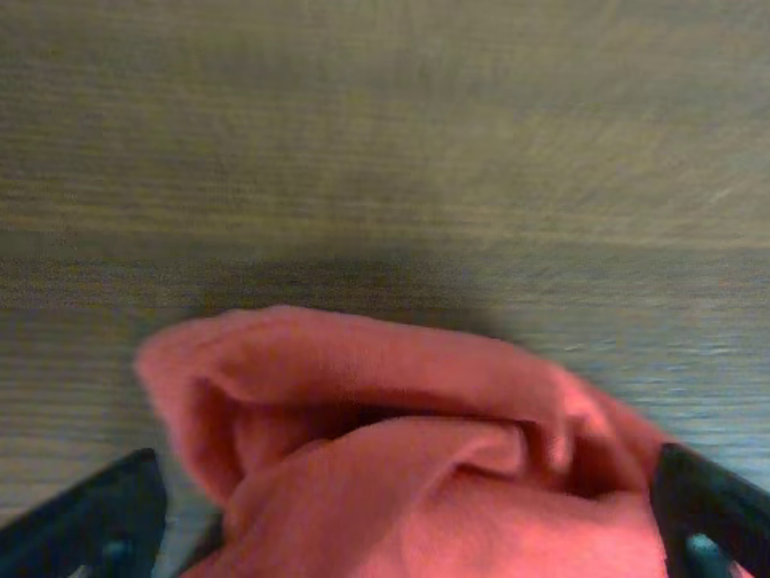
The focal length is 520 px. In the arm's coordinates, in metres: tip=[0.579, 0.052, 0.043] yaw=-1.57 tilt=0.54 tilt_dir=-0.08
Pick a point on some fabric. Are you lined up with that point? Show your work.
Fabric: at (401, 450)
Spot straight below the gripper: (404, 450)
Error right in the picture ≈ 0.000 m
Error up in the picture ≈ -0.001 m
Picture right, in the arm's axes = (cos(yaw), sin(yaw)) = (cos(-1.57), sin(-1.57)) = (0.001, -1.000)
Picture up, in the arm's axes = (-sin(yaw), cos(yaw)) = (1.000, 0.001)
Move = error right * picture right + error up * picture up = 0.000 * (0.001, -1.000) + (-0.001) * (1.000, 0.001) = (-0.001, 0.000) m
Target = tip + move = (0.579, 0.052) + (-0.001, 0.000) = (0.578, 0.052) m
Length of the move = sqrt((-0.001)^2 + 0.000^2) = 0.001 m
Lined up (within 0.02 m)? 0.001 < 0.02, so yes
